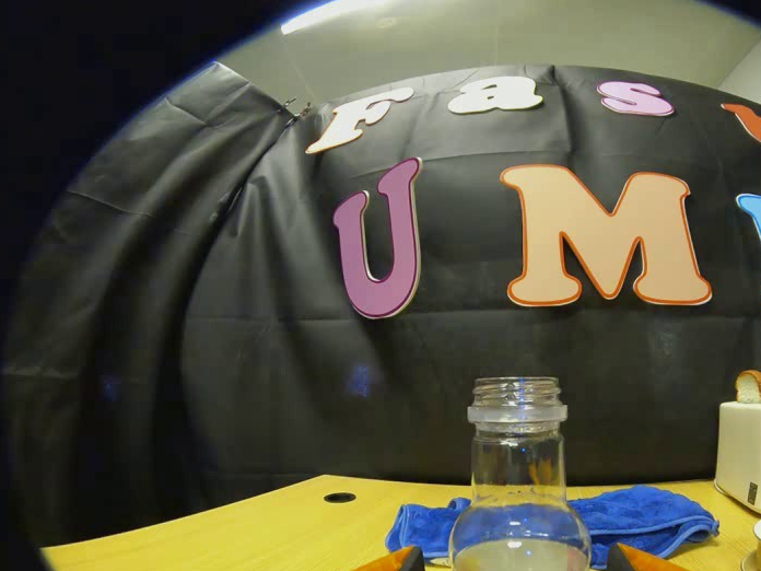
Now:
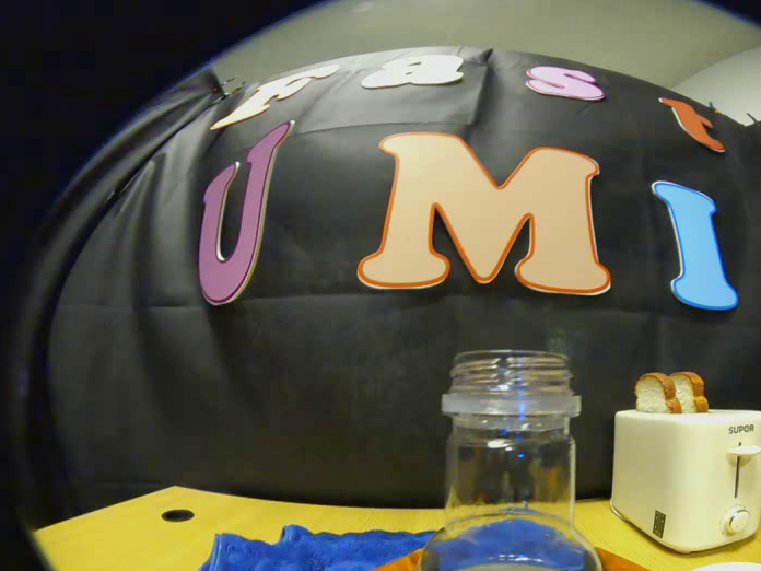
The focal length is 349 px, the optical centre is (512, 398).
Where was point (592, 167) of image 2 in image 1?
[683, 188]
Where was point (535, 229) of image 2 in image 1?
[645, 250]
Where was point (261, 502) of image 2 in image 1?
[414, 485]
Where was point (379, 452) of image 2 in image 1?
hidden
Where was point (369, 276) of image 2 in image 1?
[517, 296]
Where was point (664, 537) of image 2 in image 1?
[755, 504]
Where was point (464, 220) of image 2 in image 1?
[587, 245]
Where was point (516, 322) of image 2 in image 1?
[636, 330]
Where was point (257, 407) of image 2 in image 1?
[420, 403]
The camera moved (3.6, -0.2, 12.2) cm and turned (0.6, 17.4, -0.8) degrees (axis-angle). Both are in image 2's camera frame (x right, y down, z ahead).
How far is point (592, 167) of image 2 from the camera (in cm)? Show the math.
Match in image 1: (683, 188)
Lens distortion: too large to triangulate
Depth ~ 50.2 cm
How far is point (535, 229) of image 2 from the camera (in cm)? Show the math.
Match in image 1: (645, 250)
Lens distortion: too large to triangulate
Depth ~ 48.5 cm
